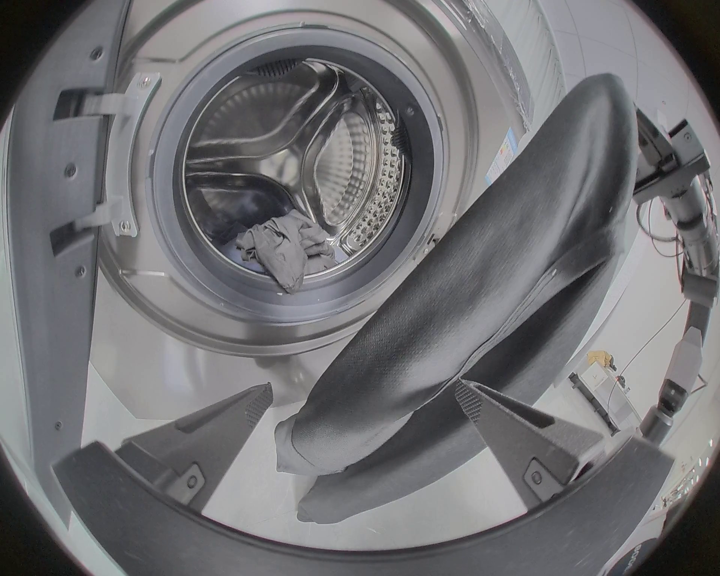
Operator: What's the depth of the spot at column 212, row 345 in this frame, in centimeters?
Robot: approx. 20 centimeters
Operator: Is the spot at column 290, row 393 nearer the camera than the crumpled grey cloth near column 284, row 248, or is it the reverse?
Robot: the crumpled grey cloth near column 284, row 248
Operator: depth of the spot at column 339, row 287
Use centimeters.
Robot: approx. 31 centimeters
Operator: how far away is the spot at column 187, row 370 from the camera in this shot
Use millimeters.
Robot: approx. 202 millimeters
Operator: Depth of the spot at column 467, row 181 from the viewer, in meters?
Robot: approx. 0.26 meters
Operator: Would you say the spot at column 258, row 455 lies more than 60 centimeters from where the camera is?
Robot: no
